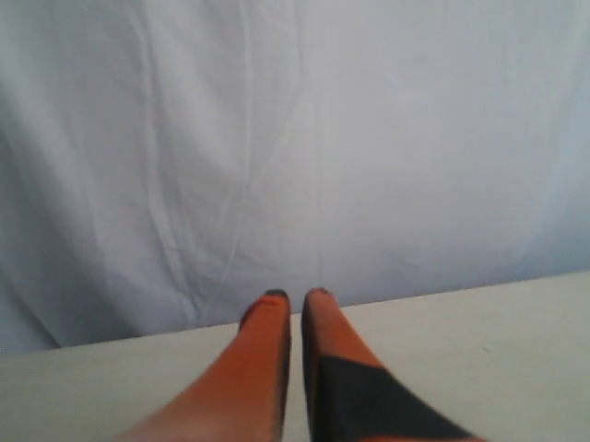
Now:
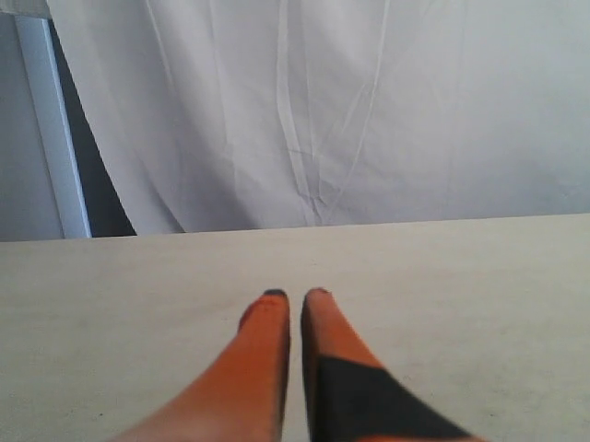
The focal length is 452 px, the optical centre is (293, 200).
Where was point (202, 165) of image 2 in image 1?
[71, 271]
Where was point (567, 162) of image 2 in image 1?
[413, 242]
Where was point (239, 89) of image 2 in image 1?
[109, 195]
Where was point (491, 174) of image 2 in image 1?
[354, 257]
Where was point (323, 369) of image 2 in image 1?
on the gripper
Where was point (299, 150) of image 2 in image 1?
[175, 249]
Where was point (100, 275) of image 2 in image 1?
out of view
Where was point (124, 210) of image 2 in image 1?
out of view
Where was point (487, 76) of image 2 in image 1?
[342, 175]
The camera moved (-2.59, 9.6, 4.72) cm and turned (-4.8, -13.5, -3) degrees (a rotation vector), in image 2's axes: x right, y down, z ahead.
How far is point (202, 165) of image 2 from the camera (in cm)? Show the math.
In image 1: (71, 271)
Lens distortion: small
With the camera's turn undone = (71, 271) rotated by (4.8, 13.5, 3) degrees = (191, 220)
Shift in y = 220 - 165 = 55 px
Pixels from centre = 220 - 200 = 20 px
Depth = (focal length * move down - pixels from centre * move ahead) / shift = (452 * 9.6 - 20 * 4.72) / 55 = (4339.2 - 94.4) / 55 = 4244.8 / 55 = 77.2 cm
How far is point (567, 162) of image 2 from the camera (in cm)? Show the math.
In image 1: (413, 242)
Lens distortion: small
With the camera's turn undone = (413, 242) rotated by (4.8, 13.5, 3) degrees = (534, 216)
Shift in y = 216 - 162 = 54 px
Pixels from centre = 216 - 200 = 16 px
Depth = (focal length * move down - pixels from centre * move ahead) / shift = (452 * 9.6 - 16 * 4.72) / 54 = (4339.2 - 75.52) / 54 = 4263.68 / 54 = 79.0 cm
